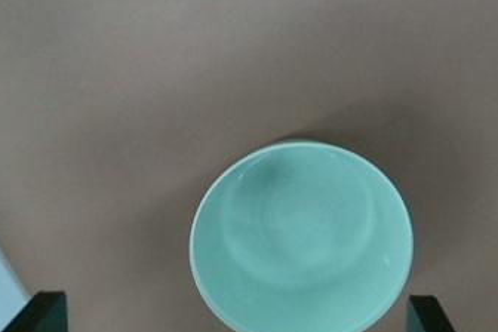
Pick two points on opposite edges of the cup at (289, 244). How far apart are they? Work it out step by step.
True span ≈ 12.5 cm
Opposite edges: (190, 244), (412, 244)
Span in pixels = 412 − 190 = 222 px
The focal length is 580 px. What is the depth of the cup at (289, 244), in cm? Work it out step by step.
Distance from the camera = focal length × true span ÷ span in pixels = 580 × 12.5 ÷ 222 = 32.7 cm
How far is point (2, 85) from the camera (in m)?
0.332
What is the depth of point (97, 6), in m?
0.324
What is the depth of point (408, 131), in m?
0.342
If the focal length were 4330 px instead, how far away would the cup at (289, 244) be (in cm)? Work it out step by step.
Distance from the camera = focal length × true span ÷ span in pixels = 4330 × 12.5 ÷ 222 = 243.8 cm
